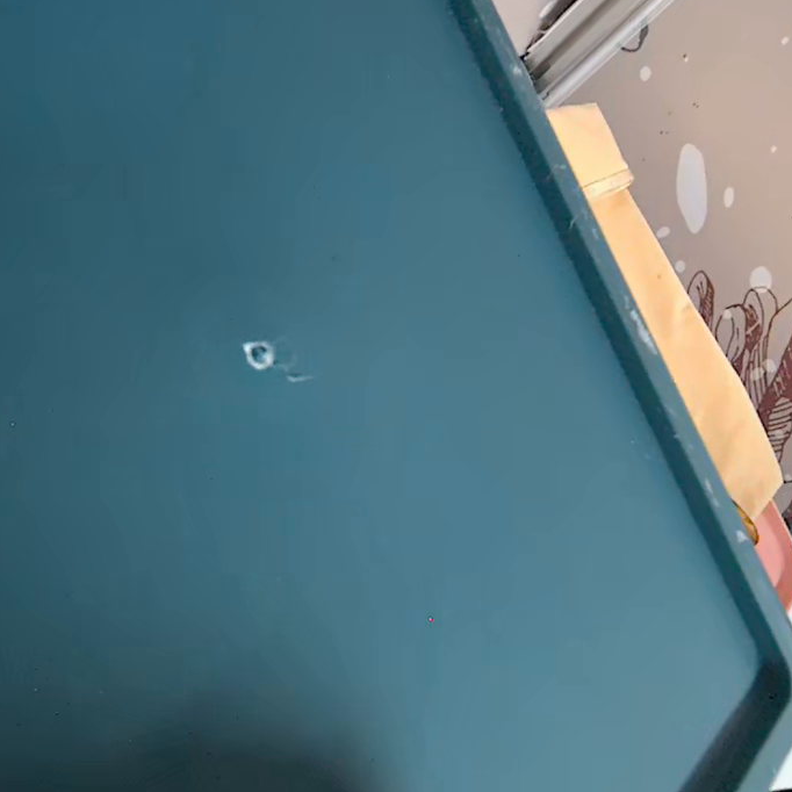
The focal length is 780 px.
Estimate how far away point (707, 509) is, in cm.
16.2
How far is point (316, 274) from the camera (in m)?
0.120
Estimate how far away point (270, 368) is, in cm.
10.9
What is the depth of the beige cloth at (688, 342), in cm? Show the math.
Physical size ≈ 31.8 cm
Opposite edges: (572, 106), (767, 503)
Size in pixels = √((767 − 572)² + (503 − 106)²) = 442 px
Distance from the camera = focal length × physical size / size in pixels = 780 × 31.8 / 442 = 56.1 cm
